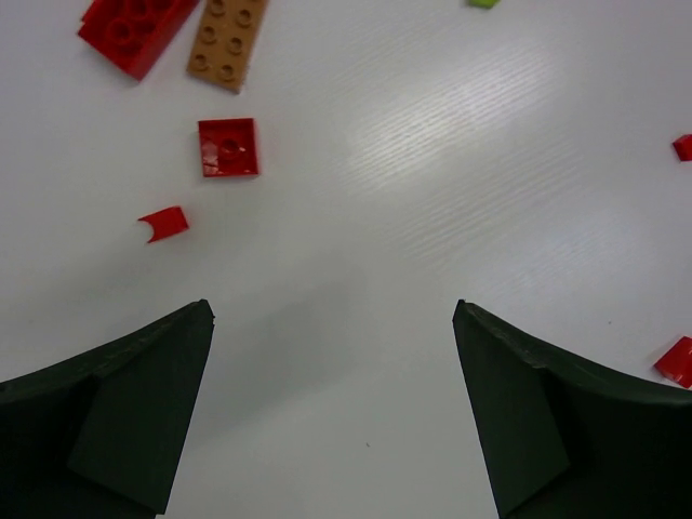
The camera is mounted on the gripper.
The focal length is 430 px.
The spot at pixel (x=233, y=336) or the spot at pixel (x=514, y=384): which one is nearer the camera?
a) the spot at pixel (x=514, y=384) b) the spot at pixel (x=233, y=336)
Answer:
a
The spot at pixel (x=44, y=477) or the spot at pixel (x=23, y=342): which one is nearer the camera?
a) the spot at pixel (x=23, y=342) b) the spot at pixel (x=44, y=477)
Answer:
b
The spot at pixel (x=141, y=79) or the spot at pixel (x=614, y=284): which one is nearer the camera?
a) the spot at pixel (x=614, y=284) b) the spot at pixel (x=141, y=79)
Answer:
b
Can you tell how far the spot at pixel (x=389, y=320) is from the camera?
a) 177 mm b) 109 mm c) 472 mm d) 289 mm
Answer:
d
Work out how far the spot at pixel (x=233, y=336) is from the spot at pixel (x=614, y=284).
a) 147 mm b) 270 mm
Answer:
b
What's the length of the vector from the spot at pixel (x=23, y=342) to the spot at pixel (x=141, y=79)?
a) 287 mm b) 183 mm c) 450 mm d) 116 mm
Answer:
b
